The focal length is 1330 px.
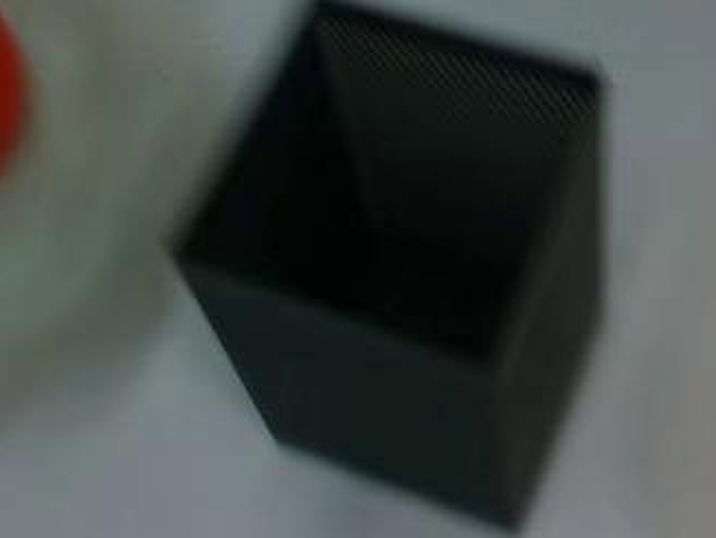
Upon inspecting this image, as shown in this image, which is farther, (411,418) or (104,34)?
(104,34)

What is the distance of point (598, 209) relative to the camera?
30.7cm

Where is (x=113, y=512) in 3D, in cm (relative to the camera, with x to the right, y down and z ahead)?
(-6.6, 6.6, 37.1)

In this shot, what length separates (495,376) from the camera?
0.842 feet

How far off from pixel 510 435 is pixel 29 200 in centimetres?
19.3

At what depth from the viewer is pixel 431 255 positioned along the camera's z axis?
38.6 centimetres

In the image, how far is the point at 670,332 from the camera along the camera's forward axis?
1.210ft

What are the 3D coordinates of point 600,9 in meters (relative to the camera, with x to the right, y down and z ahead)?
(0.078, -0.083, 0.421)

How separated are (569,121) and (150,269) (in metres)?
0.155

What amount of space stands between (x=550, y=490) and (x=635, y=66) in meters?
0.139

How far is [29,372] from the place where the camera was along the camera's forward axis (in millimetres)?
394

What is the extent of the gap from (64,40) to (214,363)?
0.407 ft

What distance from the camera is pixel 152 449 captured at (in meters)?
0.377

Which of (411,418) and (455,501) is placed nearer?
(411,418)

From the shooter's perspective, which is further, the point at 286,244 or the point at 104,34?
the point at 104,34

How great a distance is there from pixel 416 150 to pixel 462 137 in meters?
0.019

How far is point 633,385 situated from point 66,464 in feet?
0.519

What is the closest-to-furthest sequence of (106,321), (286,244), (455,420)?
(455,420) → (286,244) → (106,321)

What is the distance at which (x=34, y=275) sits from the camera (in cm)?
40.4

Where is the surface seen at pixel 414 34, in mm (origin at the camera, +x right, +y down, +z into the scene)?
(13, -53, 297)

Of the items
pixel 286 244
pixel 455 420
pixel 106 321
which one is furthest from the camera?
pixel 106 321

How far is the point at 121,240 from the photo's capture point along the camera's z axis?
1.342 feet

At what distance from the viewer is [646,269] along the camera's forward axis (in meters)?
0.379
